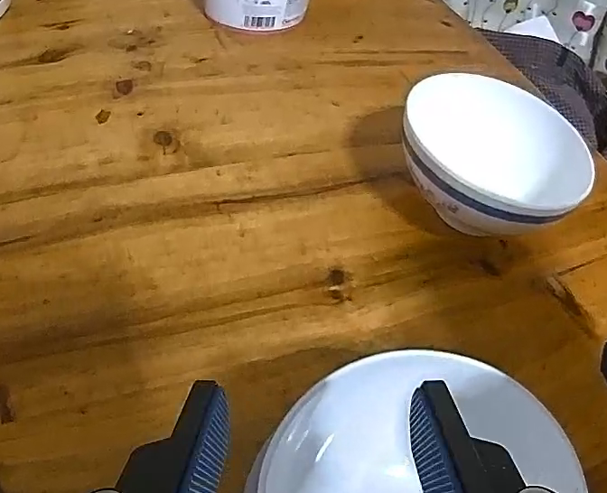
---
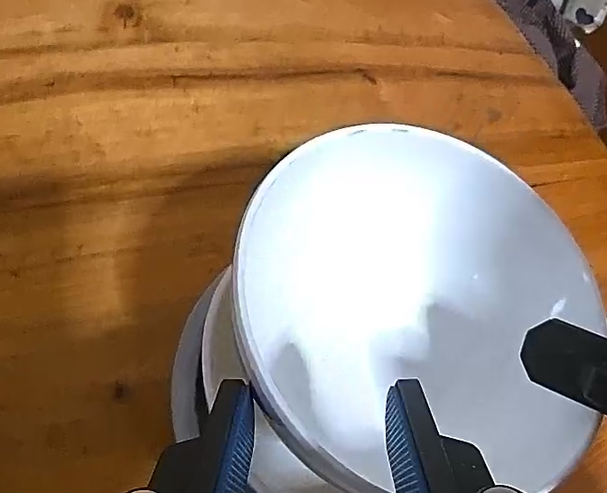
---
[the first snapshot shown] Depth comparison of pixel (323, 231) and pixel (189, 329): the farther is pixel (323, 231).
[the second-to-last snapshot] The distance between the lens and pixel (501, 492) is 7.9 centimetres.
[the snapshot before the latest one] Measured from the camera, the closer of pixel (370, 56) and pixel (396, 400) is pixel (396, 400).
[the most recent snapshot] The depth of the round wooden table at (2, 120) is 23.6 centimetres.
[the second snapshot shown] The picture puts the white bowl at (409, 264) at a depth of 17.7 centimetres.
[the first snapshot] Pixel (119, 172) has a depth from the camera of 30.7 centimetres.
